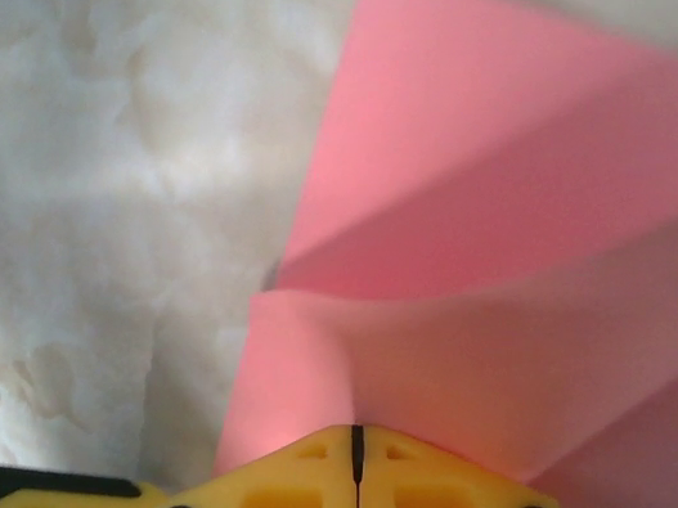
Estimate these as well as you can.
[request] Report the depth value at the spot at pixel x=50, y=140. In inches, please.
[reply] 5.5 in
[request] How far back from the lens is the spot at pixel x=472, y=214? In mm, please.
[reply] 75 mm
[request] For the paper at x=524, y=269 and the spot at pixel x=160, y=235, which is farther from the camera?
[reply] The spot at pixel x=160, y=235
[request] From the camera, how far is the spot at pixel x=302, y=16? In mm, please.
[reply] 86 mm
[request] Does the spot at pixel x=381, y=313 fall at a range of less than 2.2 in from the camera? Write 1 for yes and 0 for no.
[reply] 0
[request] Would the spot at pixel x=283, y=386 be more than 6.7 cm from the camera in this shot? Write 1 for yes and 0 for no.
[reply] 1
